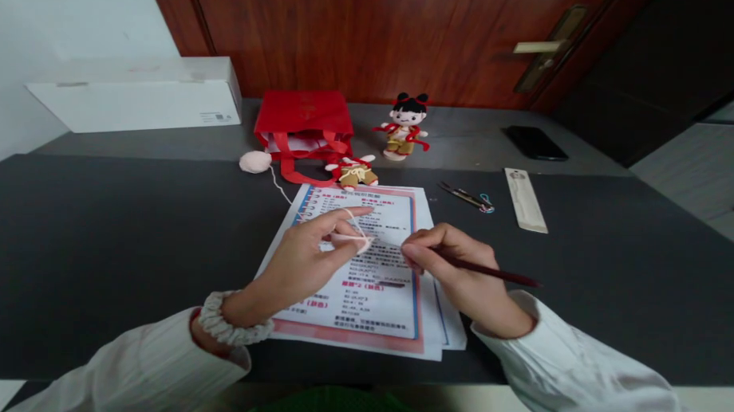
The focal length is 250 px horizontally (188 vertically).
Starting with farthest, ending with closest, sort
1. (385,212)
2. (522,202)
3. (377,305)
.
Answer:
(522,202), (385,212), (377,305)

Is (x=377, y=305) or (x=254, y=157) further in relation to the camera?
(x=254, y=157)

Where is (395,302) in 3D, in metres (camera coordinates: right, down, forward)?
(0.031, 0.142, 0.296)

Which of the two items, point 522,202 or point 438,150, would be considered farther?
point 438,150

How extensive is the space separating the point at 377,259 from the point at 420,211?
0.427ft

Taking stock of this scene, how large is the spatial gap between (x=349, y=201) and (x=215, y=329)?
0.910 feet

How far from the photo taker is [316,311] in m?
0.277

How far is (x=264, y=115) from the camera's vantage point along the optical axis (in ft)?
1.470

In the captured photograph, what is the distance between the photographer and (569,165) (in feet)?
1.822

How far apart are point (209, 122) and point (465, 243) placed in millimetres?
615

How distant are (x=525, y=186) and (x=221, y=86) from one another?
0.639 m

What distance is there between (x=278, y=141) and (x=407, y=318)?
391mm

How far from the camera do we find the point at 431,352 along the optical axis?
263 millimetres

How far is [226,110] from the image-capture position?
516 mm

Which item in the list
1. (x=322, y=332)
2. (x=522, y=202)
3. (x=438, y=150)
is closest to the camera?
(x=322, y=332)

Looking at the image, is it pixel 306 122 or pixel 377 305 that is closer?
pixel 377 305

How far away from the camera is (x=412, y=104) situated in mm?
431

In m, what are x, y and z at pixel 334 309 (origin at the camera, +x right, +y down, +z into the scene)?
(-0.036, 0.149, 0.281)

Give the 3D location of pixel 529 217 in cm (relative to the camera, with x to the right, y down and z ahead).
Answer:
(25.5, 2.2, 43.0)

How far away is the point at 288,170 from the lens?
43.6 cm

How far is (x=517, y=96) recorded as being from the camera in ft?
2.527

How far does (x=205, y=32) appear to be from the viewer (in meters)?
0.553

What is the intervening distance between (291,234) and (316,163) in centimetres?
30.3
